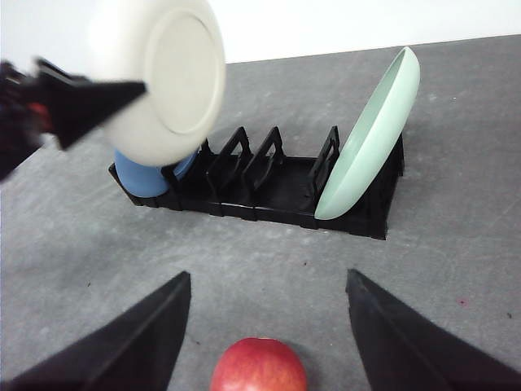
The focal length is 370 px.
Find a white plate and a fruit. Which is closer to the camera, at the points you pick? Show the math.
White plate: pixel (164, 44), depth: about 33.6 cm
Fruit: pixel (256, 364), depth: about 28.7 cm
Depths: 28.7 < 33.6
Answer: fruit
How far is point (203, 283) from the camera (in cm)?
44.1
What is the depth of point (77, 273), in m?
0.522
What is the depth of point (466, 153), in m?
0.463
